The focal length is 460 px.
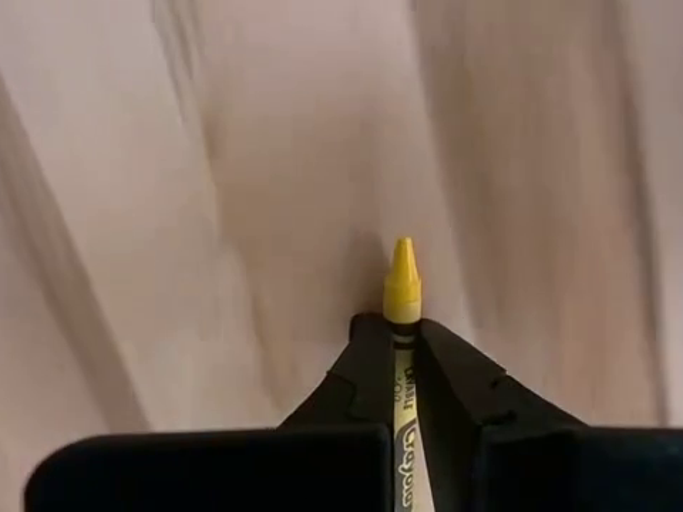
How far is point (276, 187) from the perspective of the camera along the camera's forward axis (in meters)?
0.104

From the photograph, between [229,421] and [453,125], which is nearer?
[453,125]

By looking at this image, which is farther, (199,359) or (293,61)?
(199,359)

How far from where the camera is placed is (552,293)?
0.105 m

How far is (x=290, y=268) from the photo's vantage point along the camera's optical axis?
10.9 centimetres

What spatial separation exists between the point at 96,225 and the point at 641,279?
0.417 feet

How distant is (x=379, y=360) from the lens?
0.257 feet

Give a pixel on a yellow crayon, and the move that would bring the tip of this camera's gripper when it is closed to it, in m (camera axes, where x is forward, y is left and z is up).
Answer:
(401, 306), offset (-0.008, 0.004, 0.008)

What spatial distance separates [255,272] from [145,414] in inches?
2.02

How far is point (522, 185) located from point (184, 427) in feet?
0.343

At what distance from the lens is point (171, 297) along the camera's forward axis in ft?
0.375

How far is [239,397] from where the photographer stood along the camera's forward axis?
0.120 meters

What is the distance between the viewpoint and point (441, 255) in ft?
0.344

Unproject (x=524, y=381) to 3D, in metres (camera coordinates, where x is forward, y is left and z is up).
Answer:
(0.111, -0.045, -0.031)

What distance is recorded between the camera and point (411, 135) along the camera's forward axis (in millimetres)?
98

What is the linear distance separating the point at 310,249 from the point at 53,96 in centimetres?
6.5

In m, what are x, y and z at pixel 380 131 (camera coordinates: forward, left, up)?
(0.099, -0.009, 0.027)
